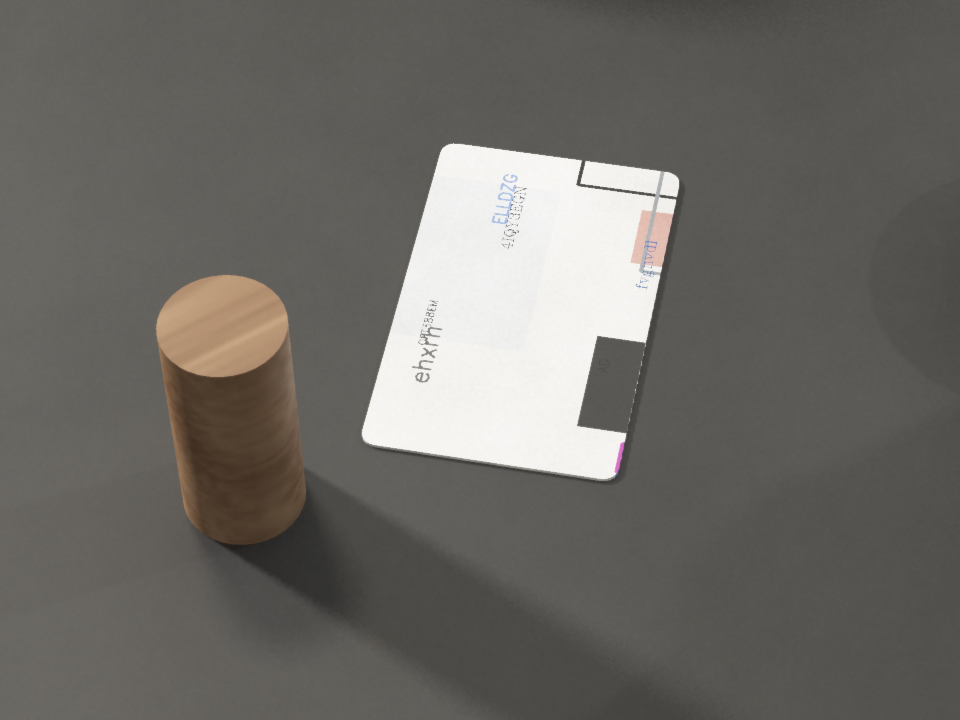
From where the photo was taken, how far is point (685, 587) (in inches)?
23.75

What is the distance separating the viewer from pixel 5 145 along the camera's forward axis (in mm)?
681

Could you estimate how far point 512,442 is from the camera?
62.5cm

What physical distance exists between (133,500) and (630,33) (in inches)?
6.66

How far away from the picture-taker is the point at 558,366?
63.8 cm

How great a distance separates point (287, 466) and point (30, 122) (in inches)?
5.14

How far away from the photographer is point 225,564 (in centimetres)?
60.9

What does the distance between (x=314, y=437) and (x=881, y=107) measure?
0.15 metres

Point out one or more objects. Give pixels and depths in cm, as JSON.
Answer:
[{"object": "card", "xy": [524, 313], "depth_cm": 64.7}]

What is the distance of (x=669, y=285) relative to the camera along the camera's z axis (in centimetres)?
65.2

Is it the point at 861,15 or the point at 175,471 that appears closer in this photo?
the point at 175,471

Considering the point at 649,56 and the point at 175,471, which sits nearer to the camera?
the point at 175,471

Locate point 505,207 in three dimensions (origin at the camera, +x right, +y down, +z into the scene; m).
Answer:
(0.006, -0.034, 0.666)

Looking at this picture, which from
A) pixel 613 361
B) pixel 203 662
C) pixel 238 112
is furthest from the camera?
pixel 238 112

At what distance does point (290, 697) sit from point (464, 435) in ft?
0.23

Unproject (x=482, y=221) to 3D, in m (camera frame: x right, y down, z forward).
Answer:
(0.001, -0.030, 0.664)

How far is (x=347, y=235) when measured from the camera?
2.175 feet

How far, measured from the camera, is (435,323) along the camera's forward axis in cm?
64.6
